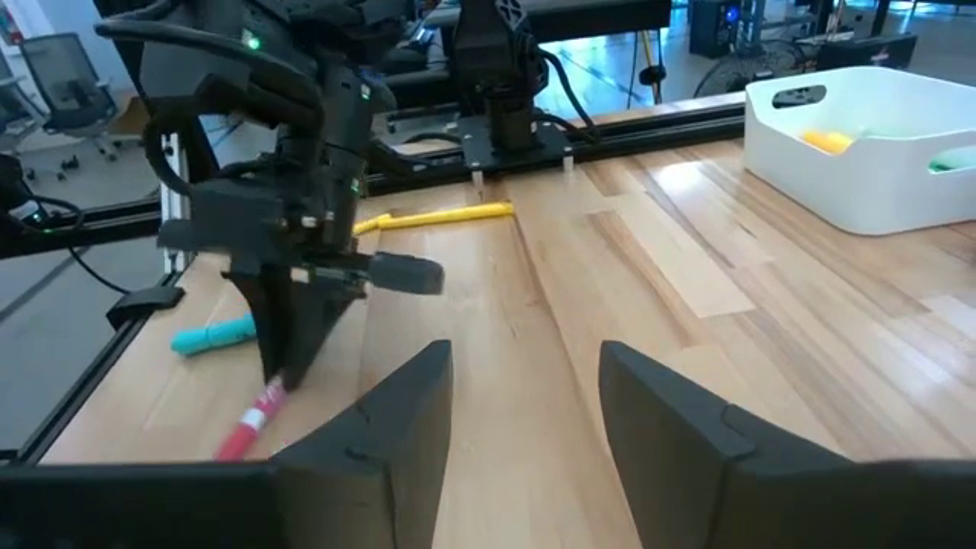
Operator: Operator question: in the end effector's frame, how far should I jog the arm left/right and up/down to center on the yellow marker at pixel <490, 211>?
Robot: Left by 0.5 cm; down by 5.6 cm
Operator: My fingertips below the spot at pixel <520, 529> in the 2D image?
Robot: No
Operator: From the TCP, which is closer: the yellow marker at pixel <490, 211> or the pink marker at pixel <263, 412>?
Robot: The pink marker
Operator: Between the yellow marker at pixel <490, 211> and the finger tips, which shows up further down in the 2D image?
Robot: The finger tips
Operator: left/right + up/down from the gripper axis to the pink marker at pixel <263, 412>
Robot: Left by 14.7 cm; down by 12.9 cm
